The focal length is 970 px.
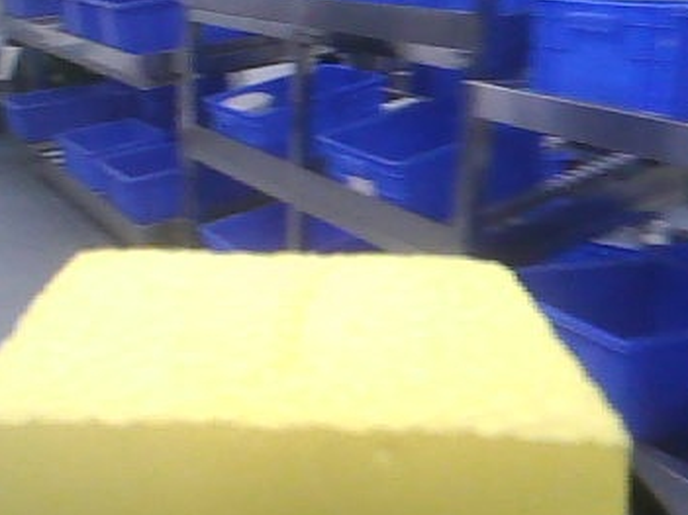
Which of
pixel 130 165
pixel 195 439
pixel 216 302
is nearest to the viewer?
pixel 195 439

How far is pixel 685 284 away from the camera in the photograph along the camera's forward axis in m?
1.74

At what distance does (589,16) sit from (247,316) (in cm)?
132.2

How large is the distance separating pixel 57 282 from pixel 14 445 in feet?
0.10

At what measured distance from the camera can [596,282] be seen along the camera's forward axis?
5.622 ft

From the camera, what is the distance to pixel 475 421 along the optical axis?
7.4 centimetres

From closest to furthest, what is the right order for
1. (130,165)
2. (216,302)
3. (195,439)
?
(195,439) → (216,302) → (130,165)

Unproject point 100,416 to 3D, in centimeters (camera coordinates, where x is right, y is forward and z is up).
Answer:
(-1.8, 7.2, -1.2)

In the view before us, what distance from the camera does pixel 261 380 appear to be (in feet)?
0.25

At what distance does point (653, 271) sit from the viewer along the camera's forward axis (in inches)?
69.22

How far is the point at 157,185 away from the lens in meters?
3.25

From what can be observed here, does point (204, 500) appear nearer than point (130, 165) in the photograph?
Yes

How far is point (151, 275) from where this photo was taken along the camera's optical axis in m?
0.10

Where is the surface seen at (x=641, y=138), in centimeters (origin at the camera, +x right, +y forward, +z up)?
(37.5, 125.9, 15.2)

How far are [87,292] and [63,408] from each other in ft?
0.07

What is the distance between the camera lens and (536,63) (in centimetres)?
142.9

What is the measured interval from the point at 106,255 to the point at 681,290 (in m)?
1.75

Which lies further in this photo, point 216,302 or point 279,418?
point 216,302

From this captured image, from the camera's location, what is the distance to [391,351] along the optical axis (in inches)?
3.30

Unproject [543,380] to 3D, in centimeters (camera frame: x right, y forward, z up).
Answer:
(1.6, 8.2, -1.0)

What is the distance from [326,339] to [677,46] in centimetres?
124.5
